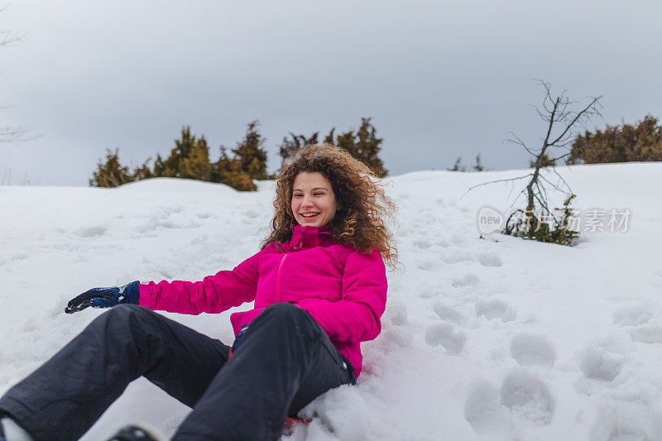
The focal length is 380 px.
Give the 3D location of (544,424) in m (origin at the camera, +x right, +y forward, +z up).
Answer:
(0.93, 1.62, -0.88)

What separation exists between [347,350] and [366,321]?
0.20 metres

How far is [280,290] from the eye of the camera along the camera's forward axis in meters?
1.93

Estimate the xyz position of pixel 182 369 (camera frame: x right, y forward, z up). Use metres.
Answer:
(-0.63, 1.59, -0.63)

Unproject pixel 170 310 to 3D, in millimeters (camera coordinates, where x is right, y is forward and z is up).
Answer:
(-874, 2039, -490)

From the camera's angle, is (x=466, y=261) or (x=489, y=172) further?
(x=489, y=172)

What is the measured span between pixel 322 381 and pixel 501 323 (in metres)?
1.41

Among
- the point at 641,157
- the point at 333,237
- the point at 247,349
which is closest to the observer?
the point at 247,349

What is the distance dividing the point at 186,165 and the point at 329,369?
57.1 ft

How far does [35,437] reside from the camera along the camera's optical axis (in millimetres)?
1211

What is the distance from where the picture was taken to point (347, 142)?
19188 mm

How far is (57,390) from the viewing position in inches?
49.6

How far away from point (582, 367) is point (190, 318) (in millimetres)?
2343

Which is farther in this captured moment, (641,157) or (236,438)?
(641,157)

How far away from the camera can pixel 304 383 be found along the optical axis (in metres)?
1.43

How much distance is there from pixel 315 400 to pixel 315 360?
27cm

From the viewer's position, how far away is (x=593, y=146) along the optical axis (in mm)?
4992

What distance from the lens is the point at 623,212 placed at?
5.70m

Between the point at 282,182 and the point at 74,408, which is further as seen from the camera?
the point at 282,182

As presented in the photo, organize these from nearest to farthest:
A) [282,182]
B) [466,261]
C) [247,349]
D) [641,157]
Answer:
1. [247,349]
2. [282,182]
3. [466,261]
4. [641,157]

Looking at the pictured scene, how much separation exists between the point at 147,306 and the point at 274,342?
1077 millimetres

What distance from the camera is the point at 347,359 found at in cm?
174

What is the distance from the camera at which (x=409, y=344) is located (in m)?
2.22
